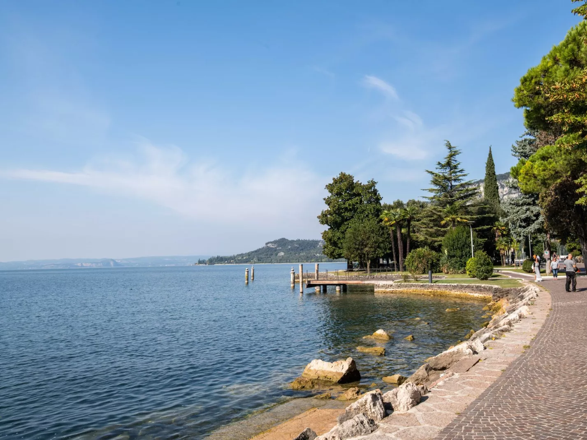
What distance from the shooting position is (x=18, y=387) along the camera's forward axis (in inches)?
616

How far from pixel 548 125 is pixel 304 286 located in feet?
126

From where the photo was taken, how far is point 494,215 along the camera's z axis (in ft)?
218

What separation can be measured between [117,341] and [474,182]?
6257cm

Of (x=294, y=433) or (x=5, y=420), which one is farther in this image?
(x=5, y=420)

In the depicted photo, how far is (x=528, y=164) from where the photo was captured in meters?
33.2

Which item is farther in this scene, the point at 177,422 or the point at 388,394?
the point at 177,422

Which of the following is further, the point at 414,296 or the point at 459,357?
the point at 414,296

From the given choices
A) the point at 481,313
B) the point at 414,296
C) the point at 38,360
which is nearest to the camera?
the point at 38,360

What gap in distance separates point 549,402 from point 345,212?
62704mm

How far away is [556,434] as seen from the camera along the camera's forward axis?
5.70 m

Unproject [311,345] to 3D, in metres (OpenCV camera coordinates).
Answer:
(0.93, 6.63, 21.27)

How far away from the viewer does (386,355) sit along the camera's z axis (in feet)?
59.2

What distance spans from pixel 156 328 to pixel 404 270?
44.2 m

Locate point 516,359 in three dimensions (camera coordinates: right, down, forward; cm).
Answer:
(558, 349, 1012)

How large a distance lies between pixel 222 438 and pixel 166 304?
126 ft

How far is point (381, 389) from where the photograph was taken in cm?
1297

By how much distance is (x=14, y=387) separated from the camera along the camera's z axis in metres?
15.8

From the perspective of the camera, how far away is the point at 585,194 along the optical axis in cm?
1950

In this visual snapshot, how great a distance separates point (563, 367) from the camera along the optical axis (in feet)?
30.0

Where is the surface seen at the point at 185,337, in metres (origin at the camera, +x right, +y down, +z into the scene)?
(-6.72, 7.35, 25.08)

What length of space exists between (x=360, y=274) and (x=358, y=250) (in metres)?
4.29

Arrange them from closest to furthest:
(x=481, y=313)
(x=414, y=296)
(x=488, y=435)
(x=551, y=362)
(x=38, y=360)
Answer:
(x=488, y=435) < (x=551, y=362) < (x=38, y=360) < (x=481, y=313) < (x=414, y=296)
